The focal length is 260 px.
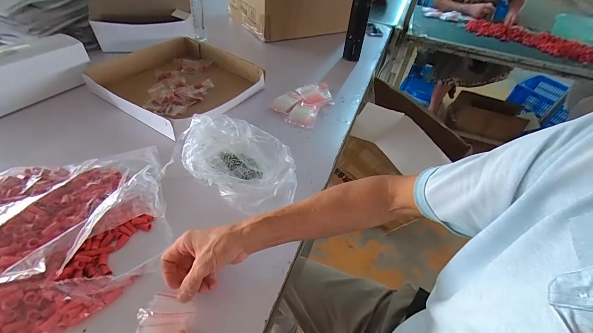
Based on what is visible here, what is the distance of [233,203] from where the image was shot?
19.54 inches

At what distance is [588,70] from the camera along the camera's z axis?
4.674ft

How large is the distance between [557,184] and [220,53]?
0.88 m

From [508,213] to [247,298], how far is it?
34.1cm

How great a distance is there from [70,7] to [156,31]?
0.826 feet

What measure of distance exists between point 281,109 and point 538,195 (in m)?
0.59

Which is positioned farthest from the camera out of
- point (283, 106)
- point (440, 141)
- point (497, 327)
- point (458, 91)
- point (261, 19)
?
point (458, 91)

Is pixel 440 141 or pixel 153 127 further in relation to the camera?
pixel 440 141

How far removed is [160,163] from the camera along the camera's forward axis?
1.865 feet

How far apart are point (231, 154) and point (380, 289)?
16.58 inches

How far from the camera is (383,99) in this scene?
1195mm

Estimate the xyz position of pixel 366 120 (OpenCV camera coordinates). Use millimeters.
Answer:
(235, -156, 893)

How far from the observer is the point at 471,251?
1.005ft

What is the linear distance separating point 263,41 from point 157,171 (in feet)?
2.59

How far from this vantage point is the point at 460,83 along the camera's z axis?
2008 mm

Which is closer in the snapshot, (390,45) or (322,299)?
(322,299)

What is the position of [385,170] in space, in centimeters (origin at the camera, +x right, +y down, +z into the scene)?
(38.1, 1.5, 113.2)

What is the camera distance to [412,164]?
3.610 ft

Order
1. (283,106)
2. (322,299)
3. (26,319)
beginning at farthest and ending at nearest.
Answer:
(283,106) > (322,299) > (26,319)

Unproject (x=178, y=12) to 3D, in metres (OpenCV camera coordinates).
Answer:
(-0.417, -0.545, 0.930)

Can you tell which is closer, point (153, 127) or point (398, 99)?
point (153, 127)

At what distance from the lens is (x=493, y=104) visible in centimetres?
227.3

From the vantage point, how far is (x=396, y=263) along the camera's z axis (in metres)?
1.28
